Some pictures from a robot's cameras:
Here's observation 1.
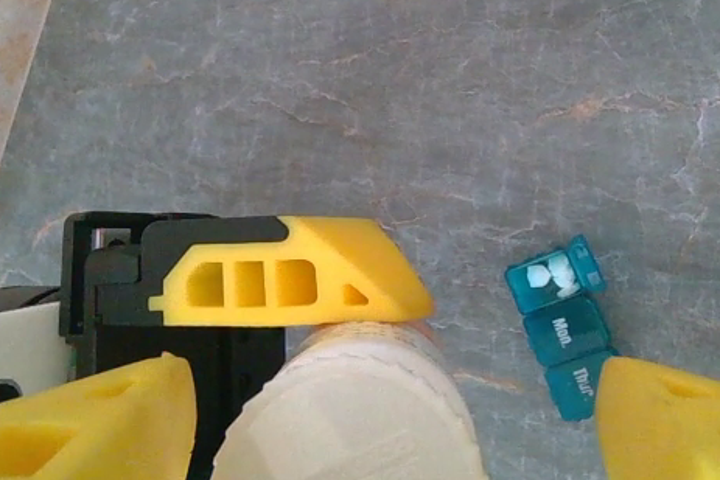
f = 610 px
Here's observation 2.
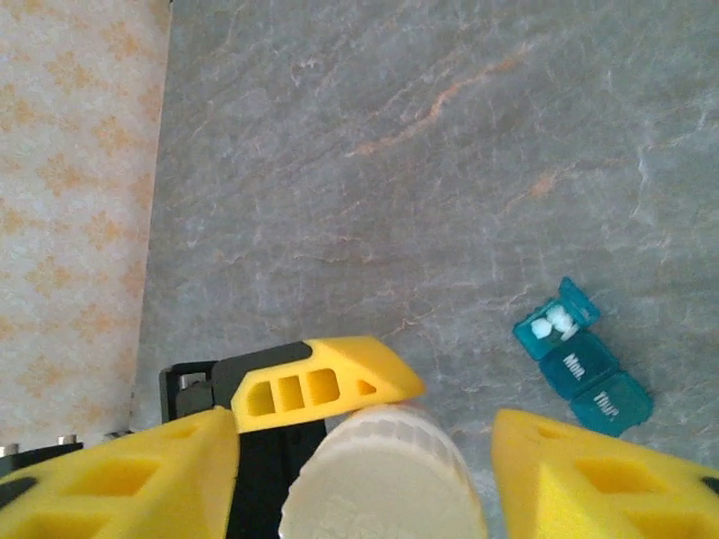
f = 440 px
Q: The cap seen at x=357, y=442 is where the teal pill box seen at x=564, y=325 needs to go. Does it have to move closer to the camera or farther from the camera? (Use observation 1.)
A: closer
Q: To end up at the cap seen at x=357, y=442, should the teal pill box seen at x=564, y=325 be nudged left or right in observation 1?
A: left
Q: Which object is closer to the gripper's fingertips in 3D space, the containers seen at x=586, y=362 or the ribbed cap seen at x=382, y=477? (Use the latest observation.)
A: ribbed cap
